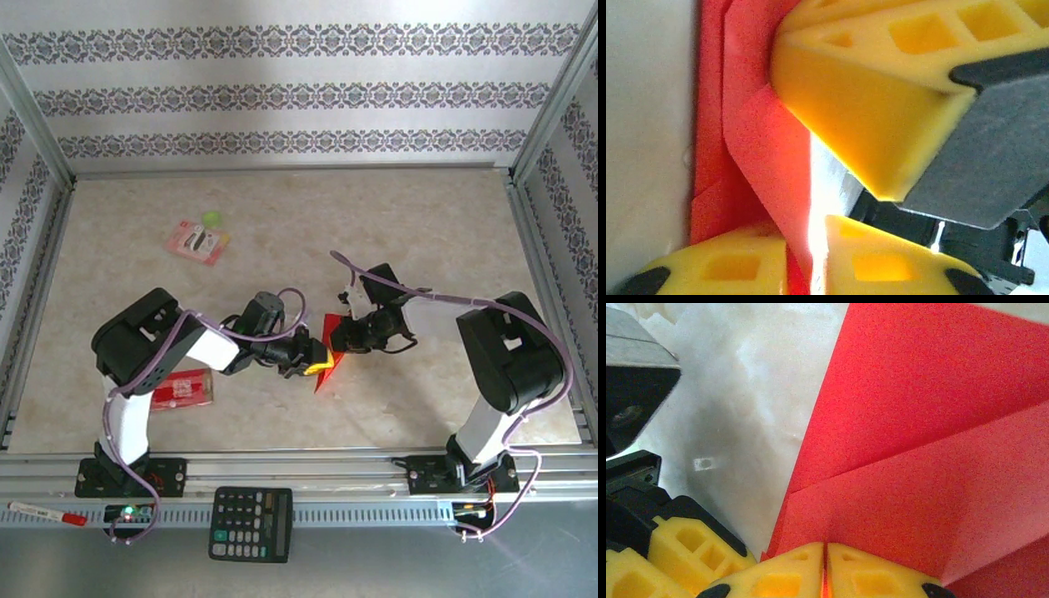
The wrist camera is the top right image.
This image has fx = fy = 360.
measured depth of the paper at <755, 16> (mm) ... 68
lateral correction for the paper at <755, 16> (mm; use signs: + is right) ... -10
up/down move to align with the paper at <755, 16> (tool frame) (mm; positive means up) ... 56
